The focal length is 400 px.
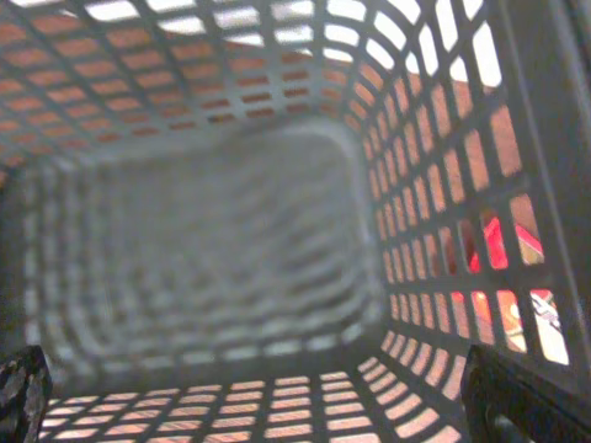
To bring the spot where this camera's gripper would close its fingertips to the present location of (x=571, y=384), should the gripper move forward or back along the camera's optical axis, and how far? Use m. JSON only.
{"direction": "forward", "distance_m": 0.044}

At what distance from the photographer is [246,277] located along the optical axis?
36.2 centimetres

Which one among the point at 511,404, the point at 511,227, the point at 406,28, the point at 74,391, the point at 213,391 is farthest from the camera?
the point at 74,391

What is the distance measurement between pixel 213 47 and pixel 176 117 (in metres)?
0.097

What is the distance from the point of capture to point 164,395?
31.6cm

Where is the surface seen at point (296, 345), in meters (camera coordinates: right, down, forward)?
(0.000, 0.108, 0.350)

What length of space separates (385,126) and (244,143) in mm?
139

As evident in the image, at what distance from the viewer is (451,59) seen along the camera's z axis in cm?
19.8

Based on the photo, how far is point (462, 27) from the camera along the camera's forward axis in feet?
0.606

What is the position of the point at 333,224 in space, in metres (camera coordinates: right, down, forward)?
(0.033, 0.003, 0.368)

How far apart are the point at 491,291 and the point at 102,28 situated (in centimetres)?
26.4

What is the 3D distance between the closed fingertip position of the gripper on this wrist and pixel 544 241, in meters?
0.112

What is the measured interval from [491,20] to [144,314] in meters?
0.335

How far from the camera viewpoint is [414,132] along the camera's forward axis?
0.832 ft

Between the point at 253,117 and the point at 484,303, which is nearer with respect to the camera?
the point at 484,303

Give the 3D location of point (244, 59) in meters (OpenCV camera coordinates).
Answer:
(-0.039, -0.121, 0.295)

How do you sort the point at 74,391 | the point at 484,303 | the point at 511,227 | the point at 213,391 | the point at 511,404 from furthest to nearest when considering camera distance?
the point at 74,391 → the point at 213,391 → the point at 484,303 → the point at 511,227 → the point at 511,404

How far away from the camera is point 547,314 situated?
0.490ft

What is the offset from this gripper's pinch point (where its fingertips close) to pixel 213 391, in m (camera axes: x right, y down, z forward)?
(-0.057, 0.103, 0.222)

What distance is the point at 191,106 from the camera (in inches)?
13.51

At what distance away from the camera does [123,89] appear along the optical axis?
0.302m

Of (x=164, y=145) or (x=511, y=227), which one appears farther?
(x=164, y=145)

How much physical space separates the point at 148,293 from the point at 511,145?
313 mm

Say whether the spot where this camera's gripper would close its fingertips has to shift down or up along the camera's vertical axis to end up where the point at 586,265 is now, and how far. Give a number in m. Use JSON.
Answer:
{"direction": "up", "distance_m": 0.021}

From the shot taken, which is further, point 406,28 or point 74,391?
point 74,391

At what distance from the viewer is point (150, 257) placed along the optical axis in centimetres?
36.7

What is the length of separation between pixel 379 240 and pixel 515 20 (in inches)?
8.85
